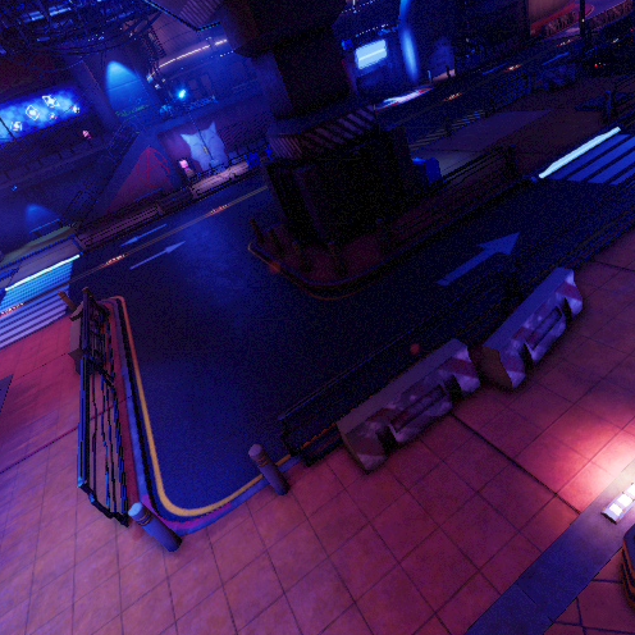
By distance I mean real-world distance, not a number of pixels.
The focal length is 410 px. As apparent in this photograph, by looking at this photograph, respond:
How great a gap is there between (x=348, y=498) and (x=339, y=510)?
209mm

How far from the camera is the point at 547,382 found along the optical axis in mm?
6463

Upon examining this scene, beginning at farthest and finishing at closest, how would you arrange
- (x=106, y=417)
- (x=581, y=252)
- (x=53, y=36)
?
(x=53, y=36) > (x=106, y=417) > (x=581, y=252)

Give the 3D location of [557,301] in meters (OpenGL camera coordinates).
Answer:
(4.35, 0.29, -7.01)

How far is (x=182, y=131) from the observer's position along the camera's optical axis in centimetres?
3276

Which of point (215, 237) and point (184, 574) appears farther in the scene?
point (215, 237)

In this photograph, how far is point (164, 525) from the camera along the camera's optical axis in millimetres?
6512

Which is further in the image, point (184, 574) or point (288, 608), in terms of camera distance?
point (184, 574)

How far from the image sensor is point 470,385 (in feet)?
22.3

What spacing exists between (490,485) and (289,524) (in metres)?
3.00

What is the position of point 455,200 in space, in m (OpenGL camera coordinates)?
(4.75, 4.01, -13.60)

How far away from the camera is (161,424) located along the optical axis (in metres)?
9.78

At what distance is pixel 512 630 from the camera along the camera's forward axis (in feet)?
13.7

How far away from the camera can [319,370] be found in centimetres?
923

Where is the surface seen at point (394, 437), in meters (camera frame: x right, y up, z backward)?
(1.24, -1.88, -6.37)

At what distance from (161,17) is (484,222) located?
1452 inches

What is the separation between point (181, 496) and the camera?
25.6ft

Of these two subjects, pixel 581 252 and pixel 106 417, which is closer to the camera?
pixel 581 252

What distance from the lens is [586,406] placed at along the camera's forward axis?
5855mm

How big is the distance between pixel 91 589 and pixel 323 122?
12.6m

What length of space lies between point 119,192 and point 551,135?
2943cm

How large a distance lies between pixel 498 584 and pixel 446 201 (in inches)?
467

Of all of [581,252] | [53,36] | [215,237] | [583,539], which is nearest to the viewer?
[583,539]
